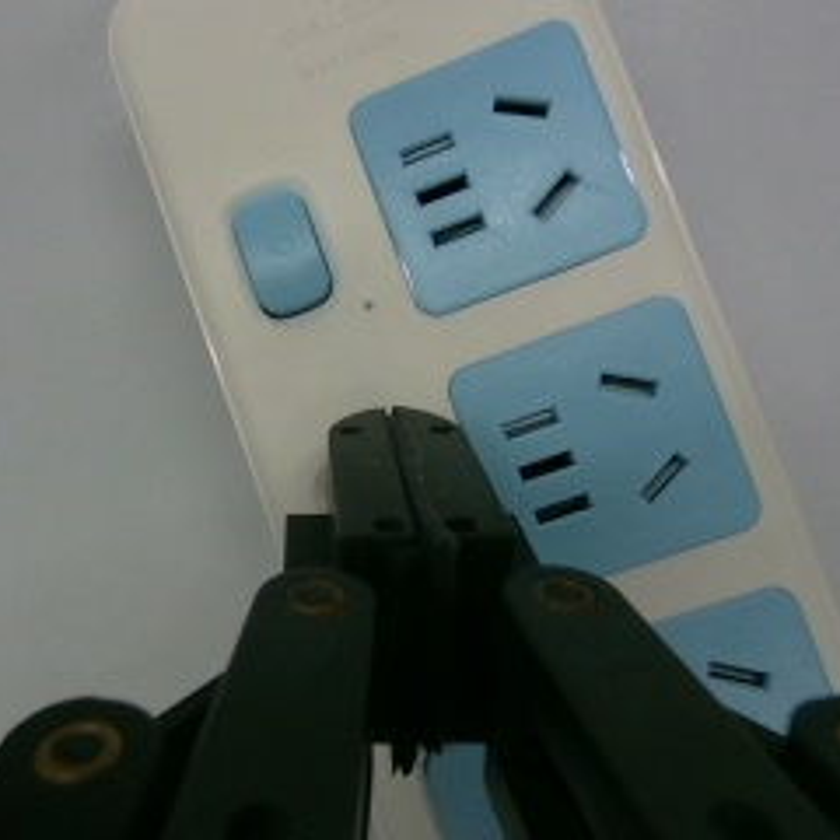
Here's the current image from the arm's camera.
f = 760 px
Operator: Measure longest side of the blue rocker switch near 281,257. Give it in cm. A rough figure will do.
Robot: It's about 2 centimetres long.
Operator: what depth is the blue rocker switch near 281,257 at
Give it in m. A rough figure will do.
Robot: It's 0.11 metres away.
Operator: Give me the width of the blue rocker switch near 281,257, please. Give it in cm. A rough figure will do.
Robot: About 1 centimetre across.
